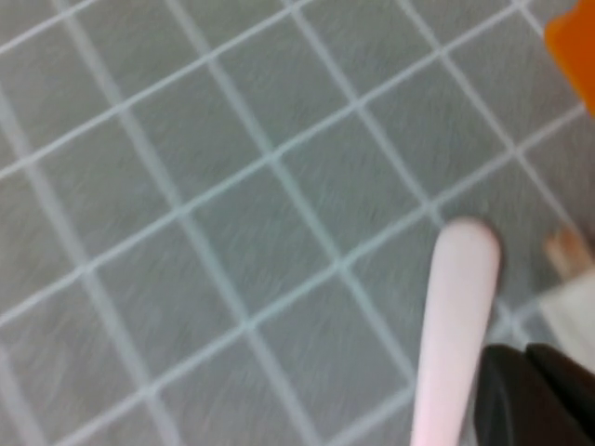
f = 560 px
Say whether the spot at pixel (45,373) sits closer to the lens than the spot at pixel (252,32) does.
yes

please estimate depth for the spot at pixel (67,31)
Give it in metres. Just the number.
0.237

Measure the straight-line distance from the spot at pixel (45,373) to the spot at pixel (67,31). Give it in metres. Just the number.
0.139

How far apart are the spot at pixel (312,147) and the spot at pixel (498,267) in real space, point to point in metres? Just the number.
0.084

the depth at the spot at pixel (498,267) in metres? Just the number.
0.210

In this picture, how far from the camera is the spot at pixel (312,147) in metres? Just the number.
0.225

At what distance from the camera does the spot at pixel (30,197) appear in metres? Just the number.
0.218

